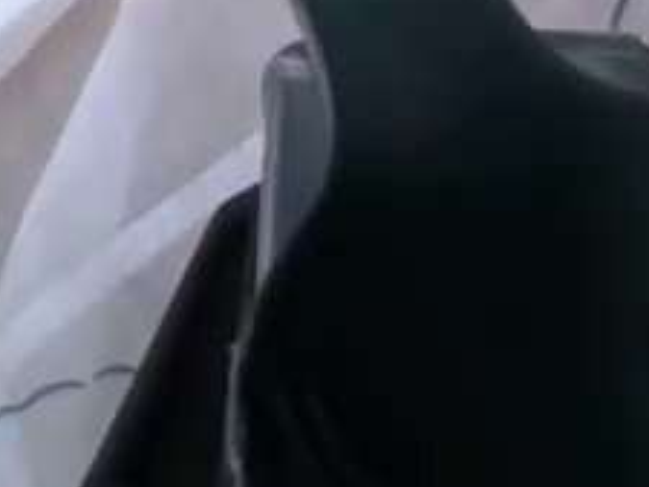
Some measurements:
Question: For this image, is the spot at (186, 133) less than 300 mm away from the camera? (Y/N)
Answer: Y

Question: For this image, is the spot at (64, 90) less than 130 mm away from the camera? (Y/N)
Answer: N

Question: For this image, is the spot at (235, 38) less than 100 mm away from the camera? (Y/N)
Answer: N

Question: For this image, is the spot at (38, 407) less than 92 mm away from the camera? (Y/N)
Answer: N

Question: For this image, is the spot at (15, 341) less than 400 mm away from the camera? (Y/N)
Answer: Y

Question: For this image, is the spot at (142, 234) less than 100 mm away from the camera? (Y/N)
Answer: N

